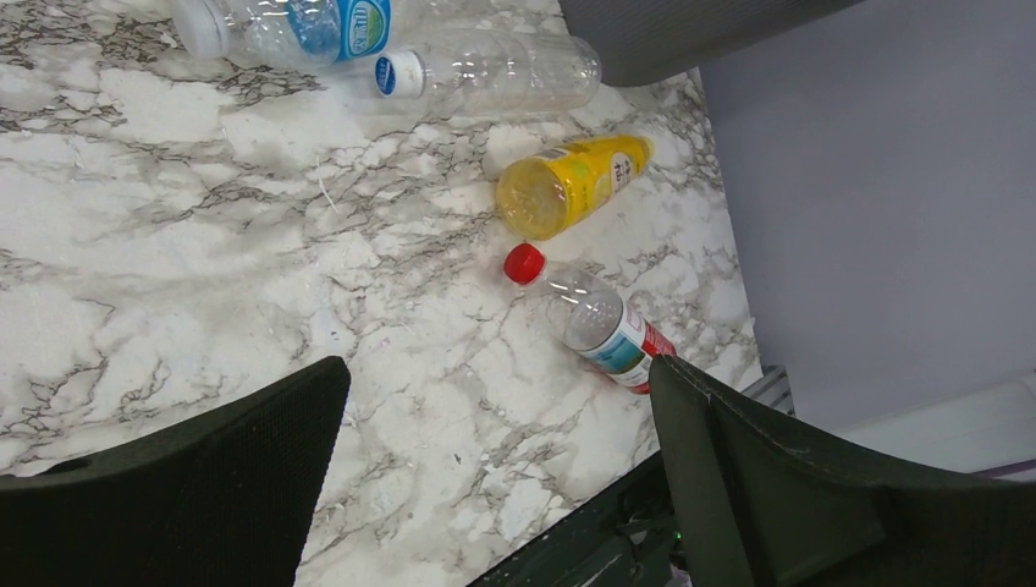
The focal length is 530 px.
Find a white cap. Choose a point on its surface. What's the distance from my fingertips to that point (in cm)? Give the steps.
Where the fingertips would meet: at (496, 366), depth: about 14.9 cm
White cap: at (203, 39), depth: about 28.1 cm
Forward = object depth - fingertip depth = 28.1 - 14.9 = 13.2 cm
Right of the fingertips: about -16.4 cm
Down from the fingertips: about -15.8 cm
Straight-line distance = sqrt(forward^2 + right^2 + down^2) = sqrt(13.2^2 + (-16.4)^2 + (-15.8)^2) = 26.3 cm
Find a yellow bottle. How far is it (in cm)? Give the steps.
Position in the image: (558, 184)
Opposite edges: (560, 145), (592, 210)
Size in the image = sqrt((592 - 560)^2 + (210 - 145)^2) = 72 px
True size: about 6.0 cm
Distance from the camera = focal length * true size / size in the image = 530 * 6.0 / 72 = 44.2 cm
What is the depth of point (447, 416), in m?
0.40
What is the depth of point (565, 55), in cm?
47.7
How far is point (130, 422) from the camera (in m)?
0.28
